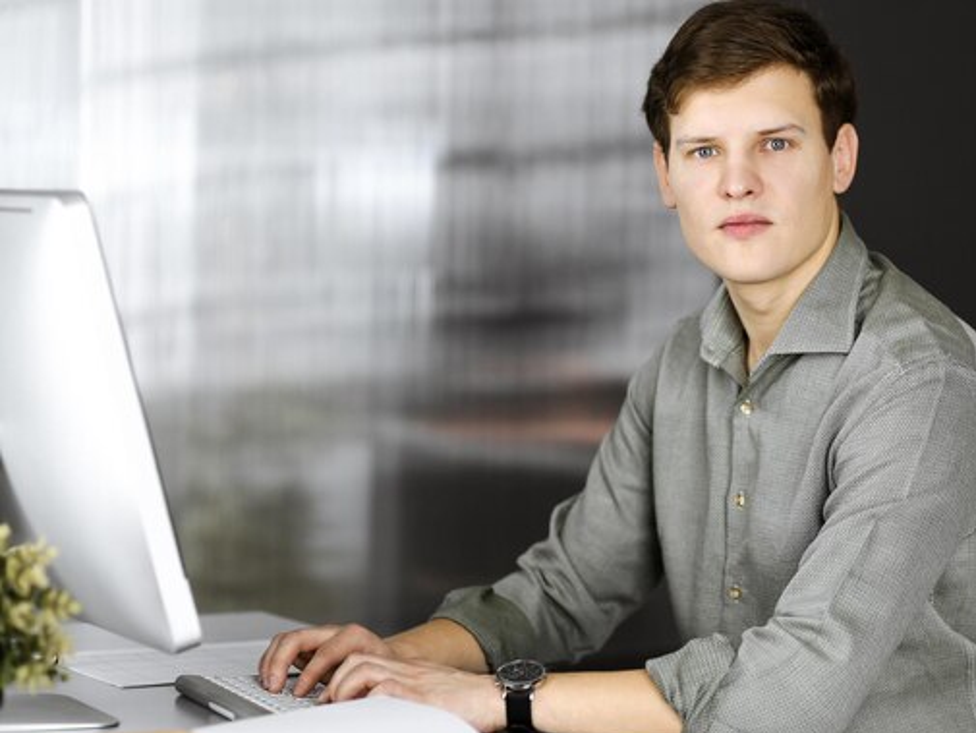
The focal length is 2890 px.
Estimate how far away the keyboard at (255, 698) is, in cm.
212.3
